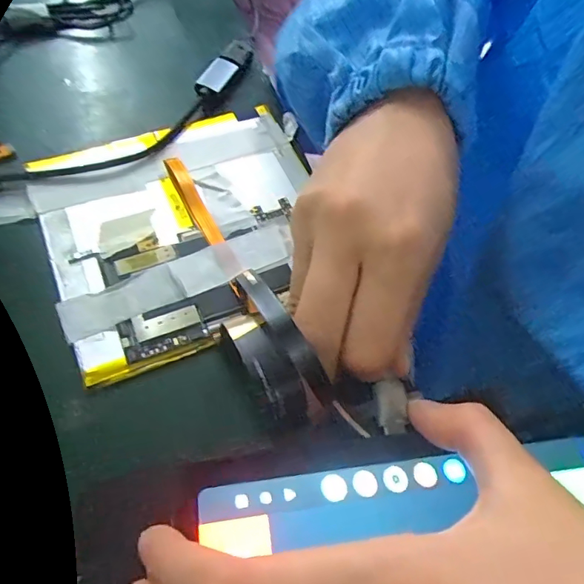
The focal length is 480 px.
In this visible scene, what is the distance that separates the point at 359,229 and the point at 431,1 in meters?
0.10

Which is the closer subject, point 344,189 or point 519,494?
point 519,494

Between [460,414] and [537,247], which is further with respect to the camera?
[537,247]

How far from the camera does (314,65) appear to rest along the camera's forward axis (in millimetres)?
212

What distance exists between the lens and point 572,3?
0.635ft

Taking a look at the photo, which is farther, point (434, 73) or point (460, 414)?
point (434, 73)

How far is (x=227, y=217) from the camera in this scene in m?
0.23

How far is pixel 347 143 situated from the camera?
194 mm

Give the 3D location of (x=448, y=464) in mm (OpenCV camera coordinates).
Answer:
(51, 57, 158)

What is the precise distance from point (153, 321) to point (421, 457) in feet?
0.38

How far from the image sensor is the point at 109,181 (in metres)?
0.23

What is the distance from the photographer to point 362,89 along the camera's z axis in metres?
0.19

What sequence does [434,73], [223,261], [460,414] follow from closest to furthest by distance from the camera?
[460,414]
[434,73]
[223,261]

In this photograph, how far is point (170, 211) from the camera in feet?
0.76

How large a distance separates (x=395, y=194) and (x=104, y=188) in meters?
0.15

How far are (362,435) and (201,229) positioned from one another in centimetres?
11.8

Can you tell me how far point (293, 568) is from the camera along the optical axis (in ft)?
0.37

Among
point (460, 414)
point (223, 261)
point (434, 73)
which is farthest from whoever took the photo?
point (223, 261)

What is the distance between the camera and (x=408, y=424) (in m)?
0.17

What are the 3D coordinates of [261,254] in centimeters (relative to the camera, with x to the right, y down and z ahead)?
(-1.4, -1.7, 21.7)

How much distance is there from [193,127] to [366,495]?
20.0 cm

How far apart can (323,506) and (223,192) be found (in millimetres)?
151

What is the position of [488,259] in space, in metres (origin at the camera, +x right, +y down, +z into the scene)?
(0.084, -0.014, 0.207)
